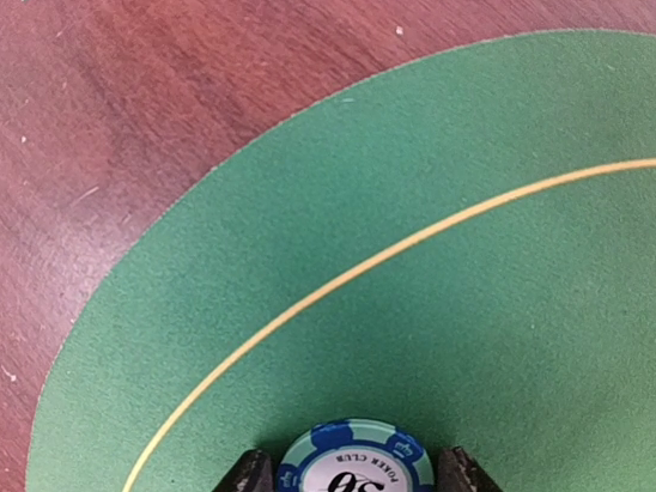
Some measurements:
what is distance of point (589, 362) to the camera
(in centimetres) Just the number.

8.6

what is distance of point (454, 273) to the camera
(in centimetres) Just the number.

8.7

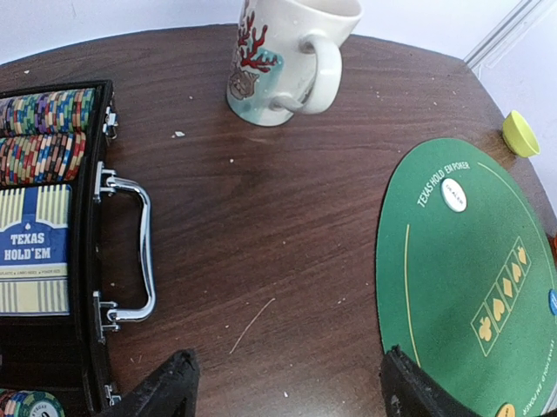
what is distance of point (348, 303) to the camera
(in centimetres) Just the number.

24.1

what is distance of point (443, 20) to the camera
(in centimetres) Just the number.

45.7

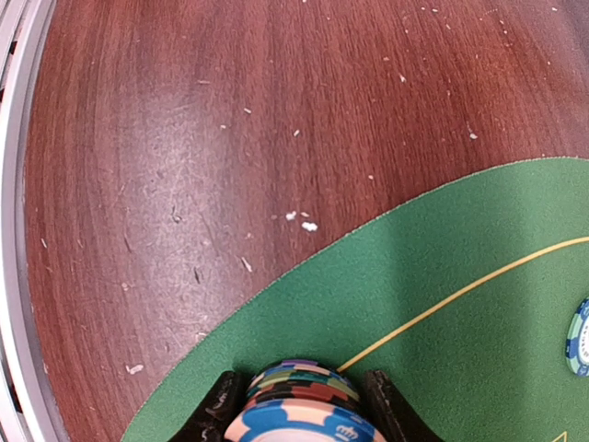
what is distance of point (492, 153) to the camera
(in centimetres) Just the number.

10.3

what is distance of point (134, 161) to the camera
(in centimetres) Just the number.

10.3

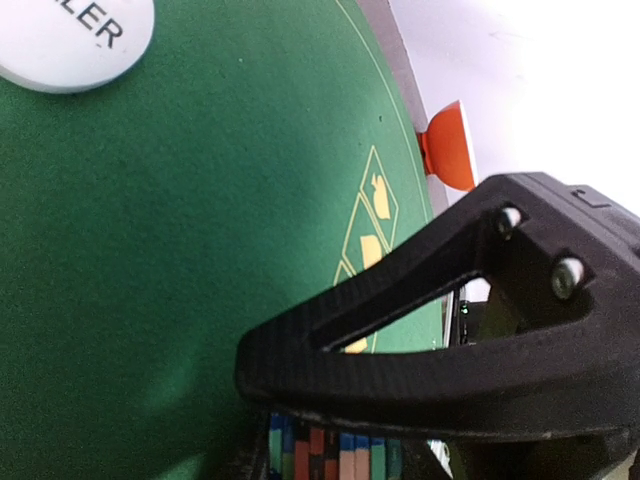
what is distance of point (190, 246) to the camera
(in centimetres) Just the number.

7.7

what is distance of point (530, 325) to the camera
(in centimetres) Just the number.

6.1

